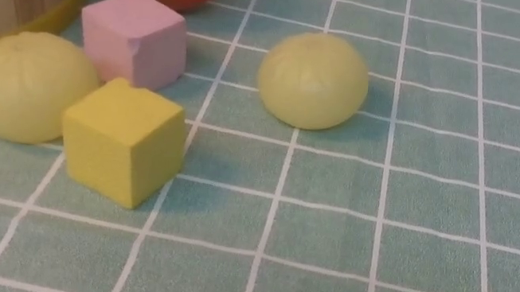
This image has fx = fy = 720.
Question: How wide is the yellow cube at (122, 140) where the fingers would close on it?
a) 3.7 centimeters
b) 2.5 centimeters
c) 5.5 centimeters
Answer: c

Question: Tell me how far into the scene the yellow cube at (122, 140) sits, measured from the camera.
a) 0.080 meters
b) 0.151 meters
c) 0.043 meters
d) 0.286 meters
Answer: d

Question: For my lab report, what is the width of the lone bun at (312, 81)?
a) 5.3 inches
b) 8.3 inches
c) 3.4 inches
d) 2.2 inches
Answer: d

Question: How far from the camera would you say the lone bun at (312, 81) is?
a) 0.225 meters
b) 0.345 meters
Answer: b

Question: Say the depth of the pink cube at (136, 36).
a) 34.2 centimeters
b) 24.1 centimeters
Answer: a

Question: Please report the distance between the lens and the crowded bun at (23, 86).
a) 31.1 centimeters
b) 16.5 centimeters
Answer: a

